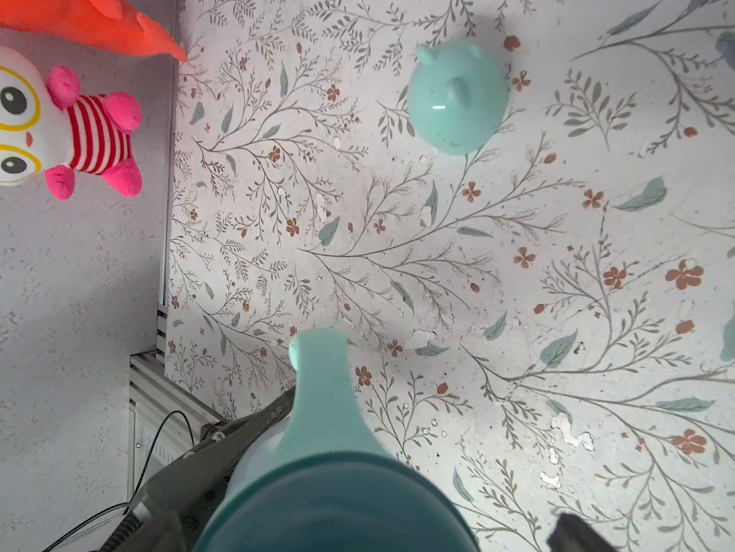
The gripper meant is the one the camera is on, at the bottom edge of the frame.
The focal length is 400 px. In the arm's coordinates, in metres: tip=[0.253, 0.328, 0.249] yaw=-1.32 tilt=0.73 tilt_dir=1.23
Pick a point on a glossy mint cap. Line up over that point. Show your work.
Glossy mint cap: at (457, 96)
Spot straight below the gripper: (566, 367)
Error right in the picture ≈ -0.061 m
Error up in the picture ≈ 0.167 m
Picture right, in the arm's axes = (cos(yaw), sin(yaw)) = (cos(-1.32), sin(-1.32)) = (0.248, -0.969)
Picture up, in the arm's axes = (-sin(yaw), cos(yaw)) = (0.969, 0.248)
Move = error right × picture right + error up × picture up = -0.061 × (0.248, -0.969) + 0.167 × (0.969, 0.248) = (0.147, 0.101) m
Goal = tip + move = (0.253, 0.328) + (0.147, 0.101) = (0.400, 0.429) m
Length of the move = √(0.147² + 0.101²) = 0.178 m
Already lined up (within 0.02 m)? 0.178 ≥ 0.02, so no
